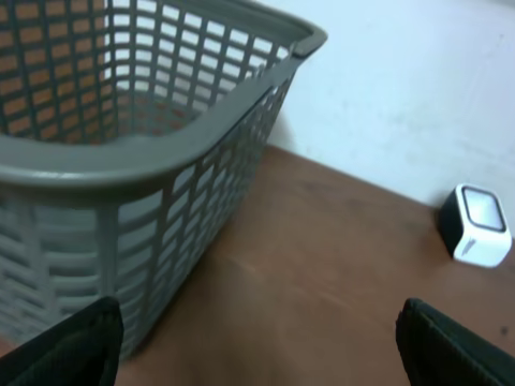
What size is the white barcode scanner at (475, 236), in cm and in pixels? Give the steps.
True size ≈ 14.3 cm
Edges: (458, 186), (486, 266)
Size in pixels = √((486 − 458)² + (266 − 186)²) = 85 px
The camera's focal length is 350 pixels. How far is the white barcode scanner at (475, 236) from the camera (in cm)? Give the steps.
Distance = focal length × true size ÷ size in pixels = 350 × 14.3 ÷ 85 = 58.9 cm
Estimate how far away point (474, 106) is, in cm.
60.0
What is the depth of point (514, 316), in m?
0.518
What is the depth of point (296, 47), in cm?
31.3
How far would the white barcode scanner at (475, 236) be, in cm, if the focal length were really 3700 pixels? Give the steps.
Distance = focal length × true size ÷ size in pixels = 3700 × 14.3 ÷ 85 = 622.5 cm
